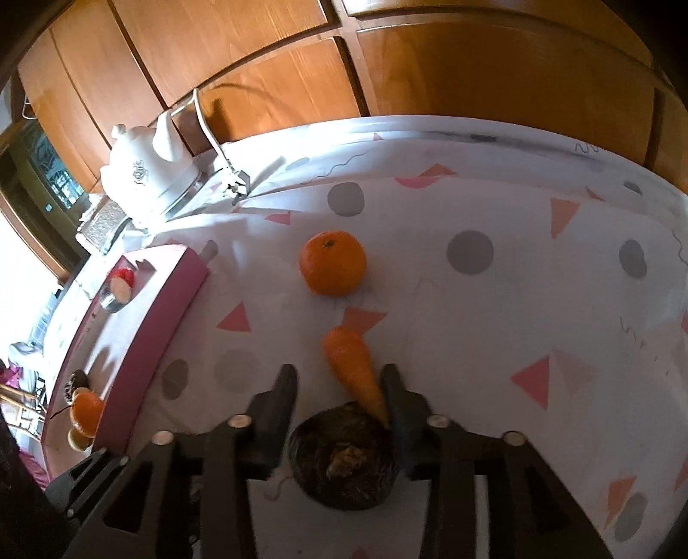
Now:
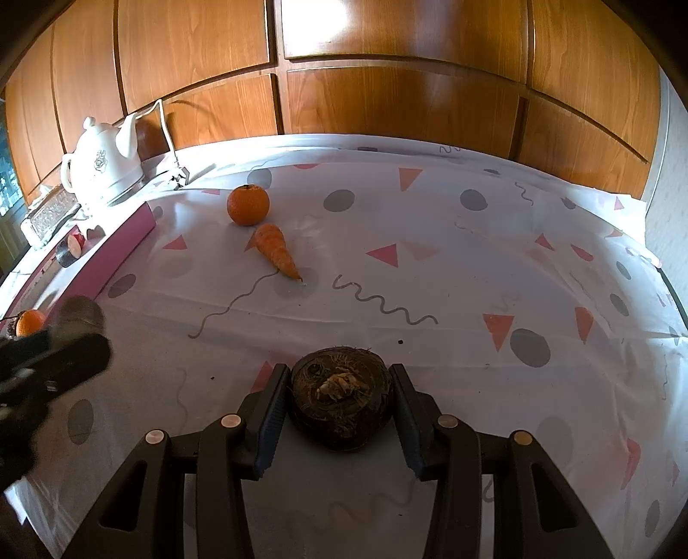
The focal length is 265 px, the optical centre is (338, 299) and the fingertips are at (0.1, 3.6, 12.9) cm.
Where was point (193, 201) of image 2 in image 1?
[256, 236]
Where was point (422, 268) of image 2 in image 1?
[579, 414]
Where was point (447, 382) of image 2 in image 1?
out of view
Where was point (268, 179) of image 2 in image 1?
[360, 200]
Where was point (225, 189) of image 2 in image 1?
[298, 213]
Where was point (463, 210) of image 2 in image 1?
[623, 278]
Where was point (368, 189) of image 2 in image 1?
[510, 235]
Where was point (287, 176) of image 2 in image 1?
[386, 197]
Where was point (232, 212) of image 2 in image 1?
[309, 277]
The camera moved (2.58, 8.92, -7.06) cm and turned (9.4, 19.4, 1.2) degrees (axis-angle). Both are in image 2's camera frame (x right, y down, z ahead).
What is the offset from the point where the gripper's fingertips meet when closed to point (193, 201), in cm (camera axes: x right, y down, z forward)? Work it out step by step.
Match in image 1: (256, 236)
Lens distortion: too large to triangulate
Depth by eye ≈ 24.5 cm
Right of the camera ≈ -15.8 cm
Down from the camera ≈ -10.8 cm
Offset = (right, down, depth) − fingertips = (-15.8, -10.8, 24.5) − (0.1, 3.6, 12.9) = (-15.9, -14.4, 11.6) cm
Between the fingers? no
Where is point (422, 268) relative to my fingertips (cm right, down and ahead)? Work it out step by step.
Match in image 1: (579, 414)
Lens distortion: too large to triangulate
Depth by eye ≈ 17.7 cm
Right of the camera ≈ 5.9 cm
Down from the camera ≈ -2.2 cm
Offset = (right, down, depth) − fingertips = (5.9, -2.2, 17.7) − (0.1, 3.6, 12.9) = (5.8, -5.8, 4.8) cm
Between the fingers? no
